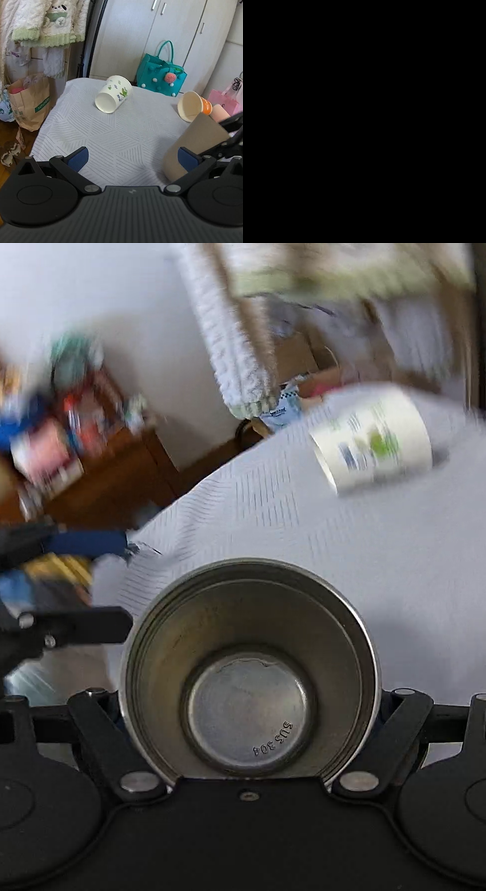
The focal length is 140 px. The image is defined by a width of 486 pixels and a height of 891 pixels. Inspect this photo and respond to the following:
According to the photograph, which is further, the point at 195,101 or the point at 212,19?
the point at 212,19

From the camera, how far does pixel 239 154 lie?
0.341 feet

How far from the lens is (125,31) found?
0.753 m

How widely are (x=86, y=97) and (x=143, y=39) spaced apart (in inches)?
27.71

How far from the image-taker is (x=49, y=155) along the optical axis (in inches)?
7.34

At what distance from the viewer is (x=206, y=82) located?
107.1cm

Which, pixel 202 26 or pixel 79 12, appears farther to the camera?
pixel 202 26

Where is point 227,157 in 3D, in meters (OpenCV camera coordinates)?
(0.115, 0.041, 0.116)

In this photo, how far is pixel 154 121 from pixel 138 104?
7.3 cm

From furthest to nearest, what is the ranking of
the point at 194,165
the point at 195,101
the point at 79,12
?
the point at 79,12, the point at 195,101, the point at 194,165

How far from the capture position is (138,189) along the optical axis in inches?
2.37

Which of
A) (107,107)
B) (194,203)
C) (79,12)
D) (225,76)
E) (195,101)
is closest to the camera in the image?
(194,203)

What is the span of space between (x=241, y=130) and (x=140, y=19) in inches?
34.69

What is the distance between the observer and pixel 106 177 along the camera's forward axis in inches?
7.37

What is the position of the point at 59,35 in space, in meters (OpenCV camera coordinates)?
(-0.273, -0.360, 0.470)

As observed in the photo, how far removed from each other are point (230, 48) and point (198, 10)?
17.52 inches

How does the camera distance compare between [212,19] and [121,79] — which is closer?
[121,79]

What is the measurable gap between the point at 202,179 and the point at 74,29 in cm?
87.1

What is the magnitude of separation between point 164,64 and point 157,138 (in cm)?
72.6

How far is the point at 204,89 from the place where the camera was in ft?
3.686

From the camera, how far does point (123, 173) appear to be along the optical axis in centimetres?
20.1

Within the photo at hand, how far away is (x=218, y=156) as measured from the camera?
4.92 inches

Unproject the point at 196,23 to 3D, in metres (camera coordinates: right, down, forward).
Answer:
(0.534, -0.718, 0.719)
